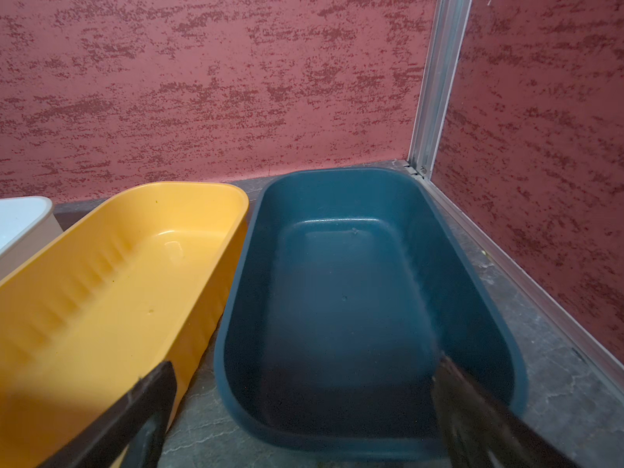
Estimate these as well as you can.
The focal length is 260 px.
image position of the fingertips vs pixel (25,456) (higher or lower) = higher
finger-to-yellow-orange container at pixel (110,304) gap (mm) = 247
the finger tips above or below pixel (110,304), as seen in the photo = below
